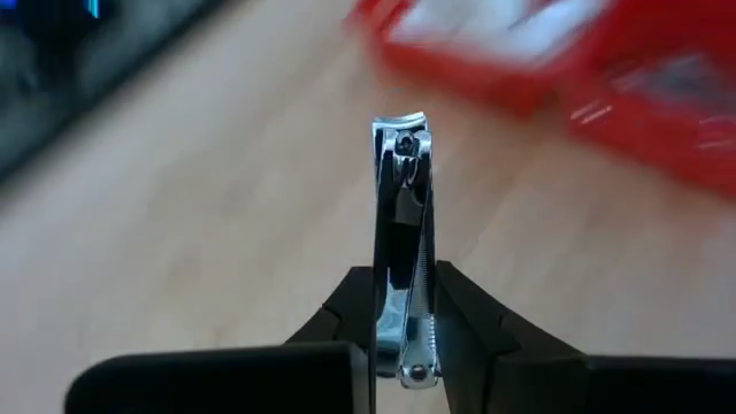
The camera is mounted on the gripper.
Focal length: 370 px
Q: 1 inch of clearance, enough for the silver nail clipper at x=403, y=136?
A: yep
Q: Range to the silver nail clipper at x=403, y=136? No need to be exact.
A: 4 inches
